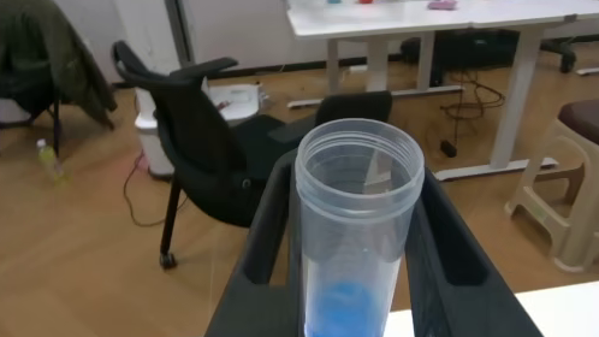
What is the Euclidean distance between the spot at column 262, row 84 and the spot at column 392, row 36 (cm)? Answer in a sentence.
The estimated distance from the spot at column 392, row 36 to the spot at column 262, row 84 is 161 centimetres.
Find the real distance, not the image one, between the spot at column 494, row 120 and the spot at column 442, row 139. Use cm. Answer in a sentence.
Going straight from the spot at column 494, row 120 to the spot at column 442, row 139 covers 39 centimetres.
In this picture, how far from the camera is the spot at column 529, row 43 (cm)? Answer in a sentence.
The spot at column 529, row 43 appears at a camera distance of 142 centimetres.
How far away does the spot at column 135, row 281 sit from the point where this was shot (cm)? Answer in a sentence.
The camera is separated from the spot at column 135, row 281 by 137 centimetres.
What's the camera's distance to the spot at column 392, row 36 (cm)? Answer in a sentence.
The distance between the camera and the spot at column 392, row 36 comes out to 134 centimetres.
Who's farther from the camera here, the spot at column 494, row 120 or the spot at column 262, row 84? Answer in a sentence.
Of the spot at column 494, row 120 and the spot at column 262, row 84, the one farther from the camera is the spot at column 262, row 84.
